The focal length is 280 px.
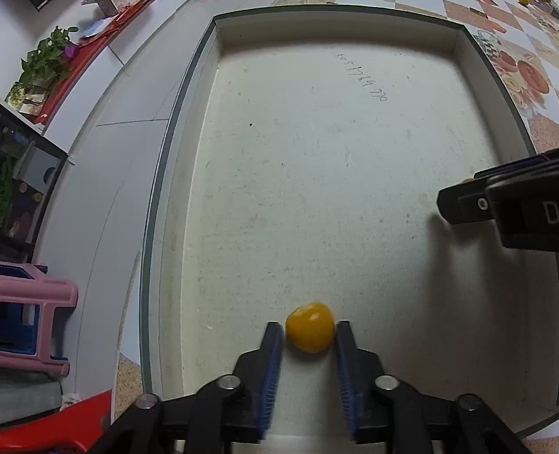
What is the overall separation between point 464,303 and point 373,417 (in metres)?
0.092

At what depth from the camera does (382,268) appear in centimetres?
12.8

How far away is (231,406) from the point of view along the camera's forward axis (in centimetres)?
6.7

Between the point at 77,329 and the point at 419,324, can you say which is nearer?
the point at 419,324

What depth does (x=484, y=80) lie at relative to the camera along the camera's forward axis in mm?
142

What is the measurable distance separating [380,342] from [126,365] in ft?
0.497

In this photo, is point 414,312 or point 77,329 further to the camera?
point 77,329

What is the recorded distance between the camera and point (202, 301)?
0.138 m

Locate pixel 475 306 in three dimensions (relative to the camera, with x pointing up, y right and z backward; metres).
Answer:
(-0.040, 0.103, -0.114)

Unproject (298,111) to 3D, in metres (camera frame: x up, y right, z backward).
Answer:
(0.075, 0.010, -0.166)

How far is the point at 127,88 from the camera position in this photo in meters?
1.153

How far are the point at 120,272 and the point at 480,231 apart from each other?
3.205ft

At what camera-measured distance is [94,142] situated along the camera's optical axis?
1.072 metres

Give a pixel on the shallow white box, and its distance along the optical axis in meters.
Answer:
(396, 222), 0.134 meters

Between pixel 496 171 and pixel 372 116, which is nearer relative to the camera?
pixel 496 171

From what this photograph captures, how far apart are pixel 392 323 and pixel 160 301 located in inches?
4.51

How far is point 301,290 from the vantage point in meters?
0.131

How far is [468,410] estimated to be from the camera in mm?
49
